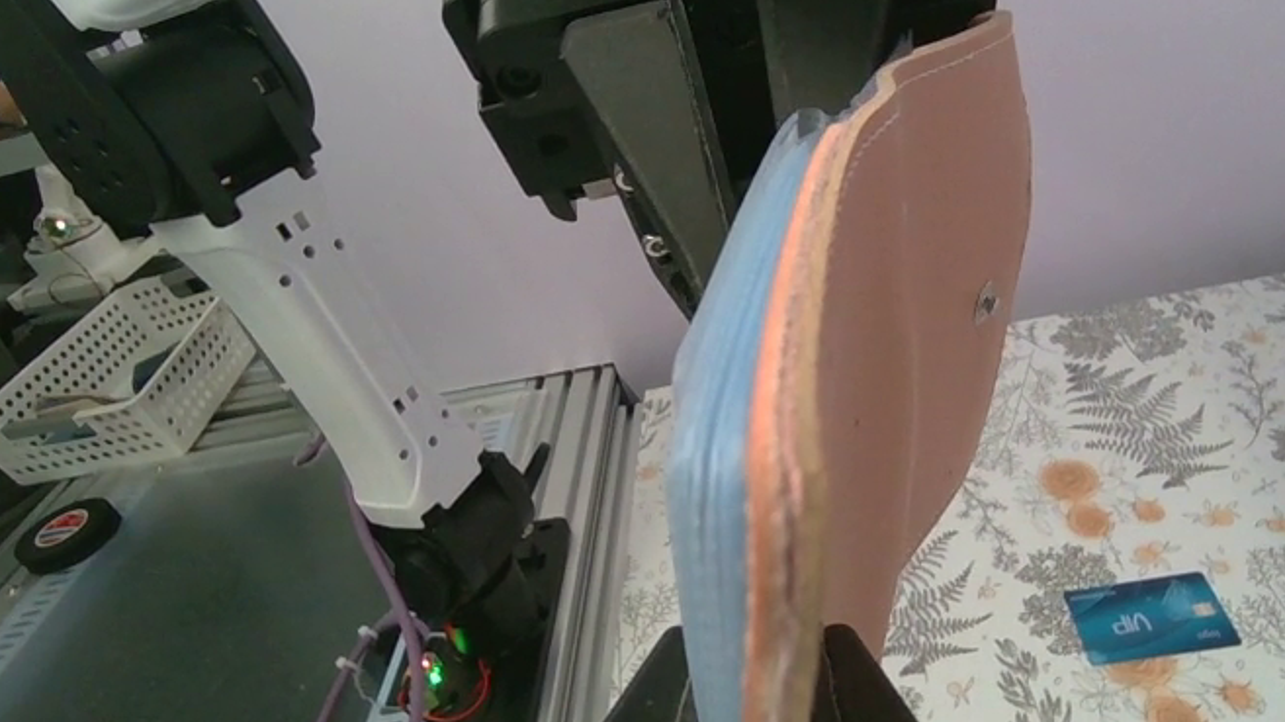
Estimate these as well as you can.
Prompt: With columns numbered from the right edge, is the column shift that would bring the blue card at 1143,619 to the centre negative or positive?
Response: positive

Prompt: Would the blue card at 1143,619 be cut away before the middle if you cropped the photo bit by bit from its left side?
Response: no

